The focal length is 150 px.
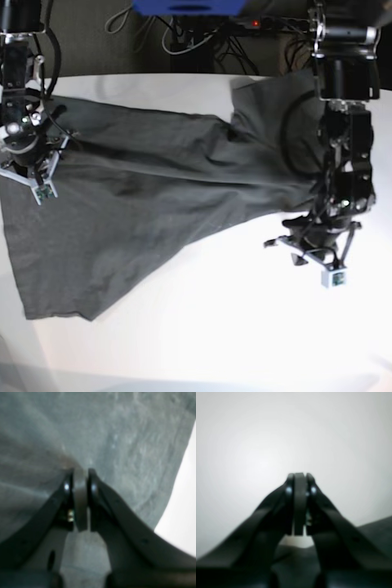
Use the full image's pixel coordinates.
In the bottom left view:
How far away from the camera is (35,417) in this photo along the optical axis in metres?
0.10

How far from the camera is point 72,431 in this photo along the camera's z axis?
115 mm

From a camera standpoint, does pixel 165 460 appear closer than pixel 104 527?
No

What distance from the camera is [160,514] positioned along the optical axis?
16.0cm

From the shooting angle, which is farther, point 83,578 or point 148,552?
point 83,578

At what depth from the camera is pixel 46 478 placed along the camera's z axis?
0.361 ft

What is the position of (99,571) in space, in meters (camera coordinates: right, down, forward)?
(0.001, 0.073, 0.134)

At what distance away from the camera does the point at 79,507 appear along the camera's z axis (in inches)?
3.67

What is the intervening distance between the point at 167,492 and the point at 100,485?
0.10 metres

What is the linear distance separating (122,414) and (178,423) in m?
0.07

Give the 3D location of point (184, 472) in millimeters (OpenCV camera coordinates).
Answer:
(93, -19, 169)

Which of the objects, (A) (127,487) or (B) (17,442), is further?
(A) (127,487)

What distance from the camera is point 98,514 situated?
0.09 metres

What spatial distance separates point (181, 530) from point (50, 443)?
0.17m

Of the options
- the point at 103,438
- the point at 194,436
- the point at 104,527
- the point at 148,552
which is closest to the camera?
the point at 148,552

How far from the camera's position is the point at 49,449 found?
108 mm

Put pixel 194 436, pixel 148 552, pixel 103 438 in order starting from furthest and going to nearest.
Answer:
pixel 194 436, pixel 103 438, pixel 148 552

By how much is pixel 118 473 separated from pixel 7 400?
3.82 inches

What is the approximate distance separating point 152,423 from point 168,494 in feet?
0.24

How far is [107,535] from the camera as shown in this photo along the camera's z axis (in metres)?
0.09

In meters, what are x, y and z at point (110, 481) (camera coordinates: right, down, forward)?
(0.010, -0.007, 0.130)

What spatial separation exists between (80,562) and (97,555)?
1.6cm

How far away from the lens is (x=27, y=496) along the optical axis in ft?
0.34
